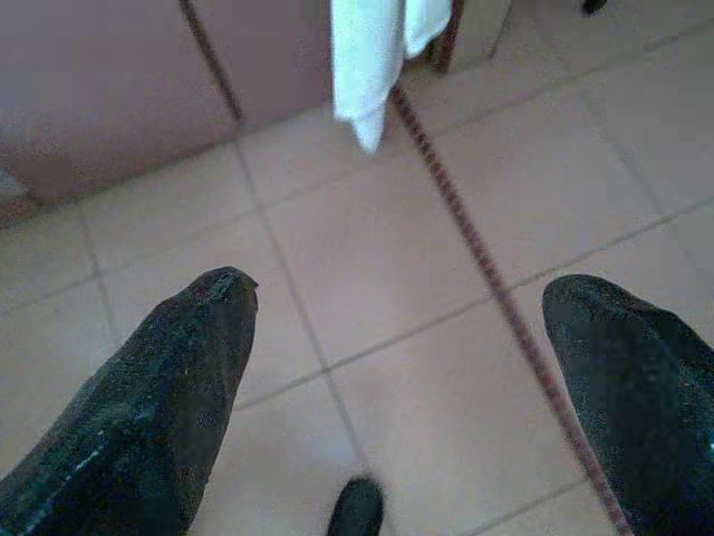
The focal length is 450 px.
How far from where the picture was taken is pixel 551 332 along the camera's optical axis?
99 millimetres

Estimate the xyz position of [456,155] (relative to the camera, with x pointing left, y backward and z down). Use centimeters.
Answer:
(-19.1, -82.1, -19.3)

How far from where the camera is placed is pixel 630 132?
0.84 metres

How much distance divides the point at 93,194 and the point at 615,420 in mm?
948

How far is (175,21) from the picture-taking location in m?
0.55

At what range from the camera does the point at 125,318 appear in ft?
2.55

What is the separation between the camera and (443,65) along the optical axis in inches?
33.67

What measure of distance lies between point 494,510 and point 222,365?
0.73 metres

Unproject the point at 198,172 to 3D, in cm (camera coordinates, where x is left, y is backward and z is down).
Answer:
(29.5, -83.3, -16.4)

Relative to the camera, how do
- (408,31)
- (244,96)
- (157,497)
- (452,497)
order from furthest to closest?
1. (244,96)
2. (452,497)
3. (408,31)
4. (157,497)

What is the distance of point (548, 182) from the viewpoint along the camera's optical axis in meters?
0.81

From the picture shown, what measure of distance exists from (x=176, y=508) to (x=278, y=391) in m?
0.68

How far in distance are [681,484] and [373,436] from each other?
0.68m

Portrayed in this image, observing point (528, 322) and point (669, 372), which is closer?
point (669, 372)

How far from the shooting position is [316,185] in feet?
2.68

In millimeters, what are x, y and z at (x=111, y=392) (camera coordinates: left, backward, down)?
(33, -59, 18)

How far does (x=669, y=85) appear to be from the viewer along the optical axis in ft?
2.79

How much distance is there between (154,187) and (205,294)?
33.15 inches

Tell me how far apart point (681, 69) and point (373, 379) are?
84.4cm

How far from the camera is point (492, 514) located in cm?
66.3

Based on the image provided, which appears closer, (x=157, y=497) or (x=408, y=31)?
(x=157, y=497)

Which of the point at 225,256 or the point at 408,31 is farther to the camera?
the point at 225,256

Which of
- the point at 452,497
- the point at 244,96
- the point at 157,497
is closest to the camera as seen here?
the point at 157,497
